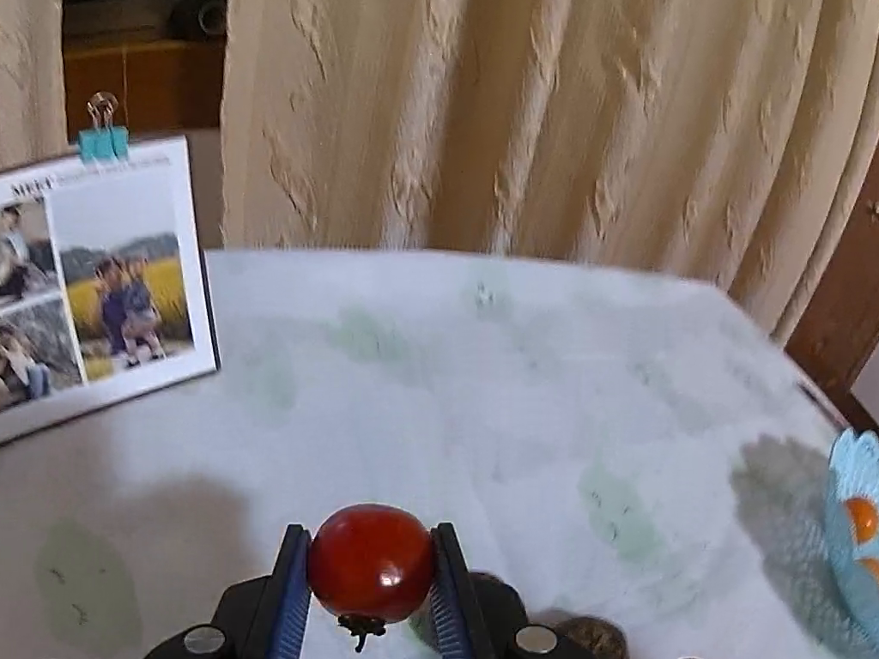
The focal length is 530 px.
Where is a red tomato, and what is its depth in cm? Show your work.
Position in the image: (372, 560)
Endpoints: (322, 604), (422, 524)
Span in the image = √((422 − 322)² + (604 − 524)²) = 128 px
Physical span ≈ 2.8 cm
Depth = focal length × physical span ÷ span in the image = 530 × 2.8 ÷ 128 = 11.6 cm
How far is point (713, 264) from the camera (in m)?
0.795
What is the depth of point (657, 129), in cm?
66.0
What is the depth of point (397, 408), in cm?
31.4
